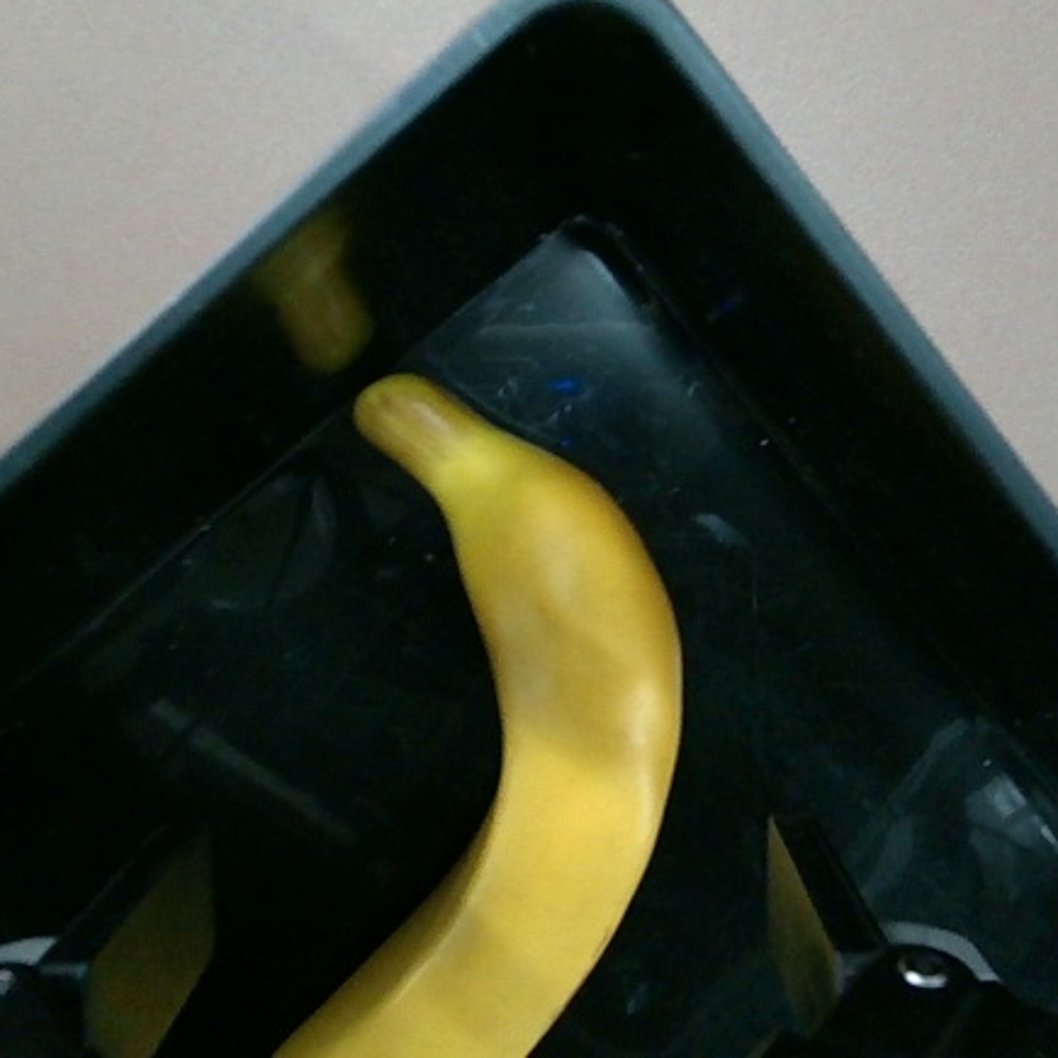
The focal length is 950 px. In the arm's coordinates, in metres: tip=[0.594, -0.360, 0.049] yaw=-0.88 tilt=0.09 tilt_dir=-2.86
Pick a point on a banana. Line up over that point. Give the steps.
Banana: pixel (572, 670)
Spot straight below the gripper: (507, 775)
Gap right in the picture ~ 0.014 m
Gap up in the picture ~ 0.021 m
Picture right, in the arm's axes = (cos(yaw), sin(yaw)) = (cos(-0.88), sin(-0.88)) = (0.637, -0.771)
Picture up, in the arm's axes = (-sin(yaw), cos(yaw)) = (0.771, 0.637)
Move = gap right * picture right + gap up * picture up = 0.014 * (0.637, -0.771) + 0.021 * (0.771, 0.637) = (0.025, 0.003) m
Goal = tip + move = (0.594, -0.360) + (0.025, 0.003) = (0.619, -0.357) m
Distance to move = sqrt(0.025**2 + 0.003**2) = 0.025 m
Lined up already (within 0.02 m)? 0.025 >= 0.02, so no
